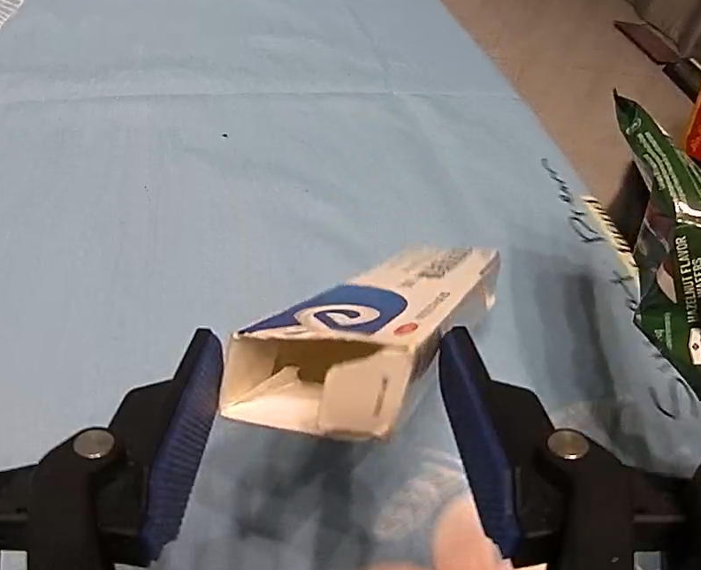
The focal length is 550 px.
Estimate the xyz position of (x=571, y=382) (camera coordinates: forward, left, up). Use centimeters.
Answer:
(23.5, -10.2, -4.7)

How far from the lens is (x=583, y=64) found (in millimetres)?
1430

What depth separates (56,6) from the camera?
0.304m

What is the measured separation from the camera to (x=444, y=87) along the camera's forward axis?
1.143ft

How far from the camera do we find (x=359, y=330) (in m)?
0.118

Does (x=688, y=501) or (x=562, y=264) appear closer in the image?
(x=688, y=501)

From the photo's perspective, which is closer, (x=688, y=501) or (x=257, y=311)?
(x=688, y=501)

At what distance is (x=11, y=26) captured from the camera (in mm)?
281

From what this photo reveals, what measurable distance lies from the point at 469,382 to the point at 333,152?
204 millimetres

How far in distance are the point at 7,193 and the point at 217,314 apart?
4.65 inches

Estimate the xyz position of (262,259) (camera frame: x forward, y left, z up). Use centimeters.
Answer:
(23.3, 3.8, 1.1)

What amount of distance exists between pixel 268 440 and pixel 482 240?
0.149 metres

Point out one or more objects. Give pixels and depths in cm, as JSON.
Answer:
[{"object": "white-and-blue box", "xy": [364, 344], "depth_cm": 11.3}, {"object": "blue flowered cloth", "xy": [16, 186], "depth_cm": 21.8}]

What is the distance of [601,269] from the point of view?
281 millimetres

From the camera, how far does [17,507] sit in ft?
0.225

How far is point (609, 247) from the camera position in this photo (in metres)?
0.295

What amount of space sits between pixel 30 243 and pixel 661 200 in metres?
0.249

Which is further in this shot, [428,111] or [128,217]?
[428,111]
